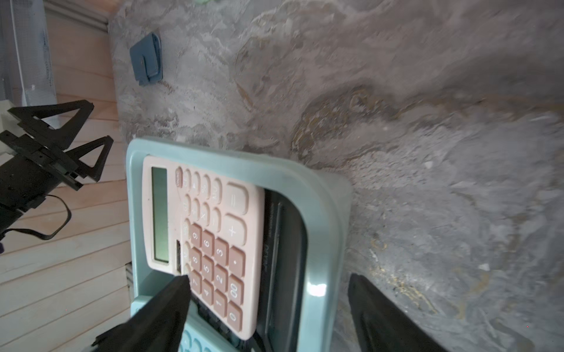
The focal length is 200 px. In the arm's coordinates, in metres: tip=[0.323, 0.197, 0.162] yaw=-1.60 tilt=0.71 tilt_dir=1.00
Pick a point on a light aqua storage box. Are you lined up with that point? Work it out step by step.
Light aqua storage box: at (320, 192)
Where the gripper would land if lowered vertically: (354, 210)
Gap right in the picture ≈ 0.021 m, after correcting for the viewing angle (in raw pixels, the point is left of the landing spot)
Gap up in the picture ≈ 0.045 m
Picture right, in the arm's axes = (cos(yaw), sin(yaw)) = (cos(-1.60), sin(-1.60)) = (-0.029, -1.000)
Picture up, in the arm's axes = (-sin(yaw), cos(yaw)) = (1.000, -0.029)
Move = gap right × picture right + gap up × picture up = 0.021 × (-0.029, -1.000) + 0.045 × (1.000, -0.029) = (0.044, -0.022) m
Goal = tip + move = (0.323, 0.197) + (0.044, -0.022) = (0.367, 0.175) m
Length of the move = √(0.044² + (-0.022)²) = 0.049 m
Lined up (within 0.02 m)? 0.049 ≥ 0.02, so no
